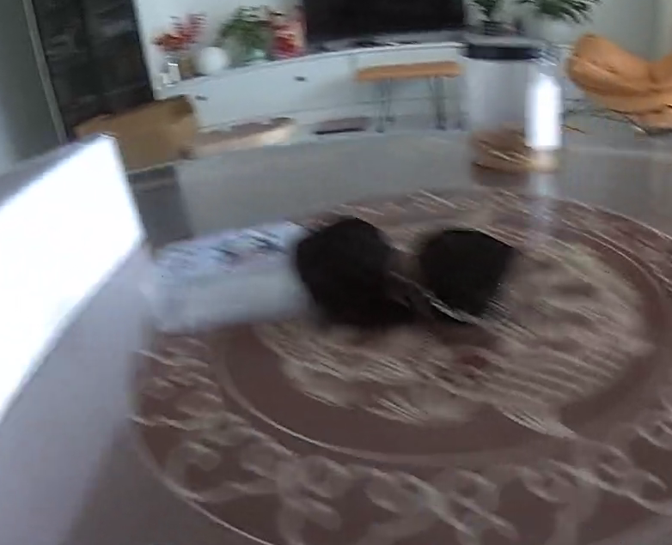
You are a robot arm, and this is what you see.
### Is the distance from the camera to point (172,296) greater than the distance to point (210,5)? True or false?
False.

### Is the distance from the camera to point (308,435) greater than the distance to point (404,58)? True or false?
False.

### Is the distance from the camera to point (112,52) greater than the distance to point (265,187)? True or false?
True.

